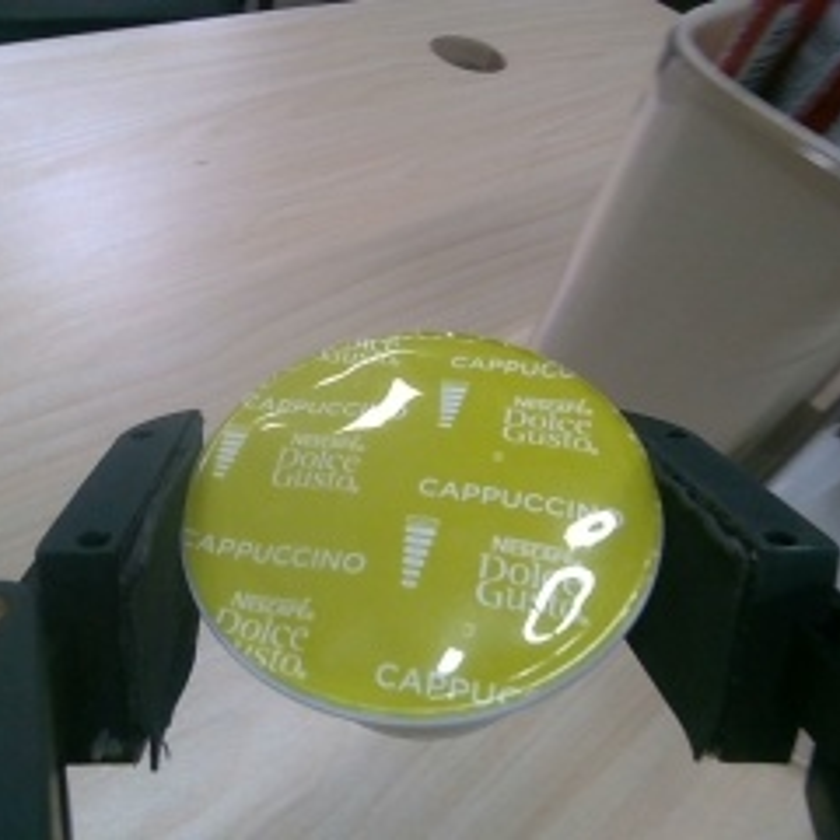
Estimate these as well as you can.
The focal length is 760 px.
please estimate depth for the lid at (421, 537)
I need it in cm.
I'd say 7.6 cm.

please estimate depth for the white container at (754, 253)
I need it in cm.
I'd say 15.4 cm.

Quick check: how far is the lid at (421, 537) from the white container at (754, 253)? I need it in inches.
That's roughly 4.7 in.

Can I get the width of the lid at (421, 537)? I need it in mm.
Roughly 49 mm.

